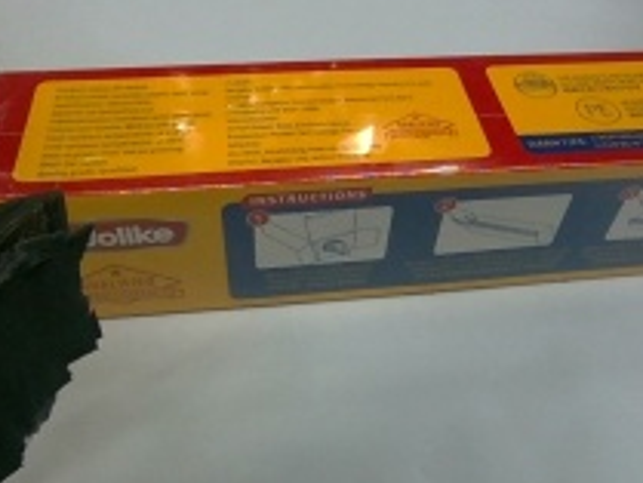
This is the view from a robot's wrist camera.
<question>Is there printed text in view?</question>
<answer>Yes, there is.</answer>
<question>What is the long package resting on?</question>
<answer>A white surface.</answer>
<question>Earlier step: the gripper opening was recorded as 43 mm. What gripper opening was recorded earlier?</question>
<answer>The recorded gripper opening was 43 mm.</answer>
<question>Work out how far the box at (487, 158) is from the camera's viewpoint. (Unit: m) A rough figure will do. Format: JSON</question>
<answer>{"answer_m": 0.18}</answer>
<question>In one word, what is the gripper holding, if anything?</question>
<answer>Nothing.</answer>
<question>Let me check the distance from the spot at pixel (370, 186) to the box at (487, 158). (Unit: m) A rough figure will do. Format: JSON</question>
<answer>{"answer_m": 0.03}</answer>
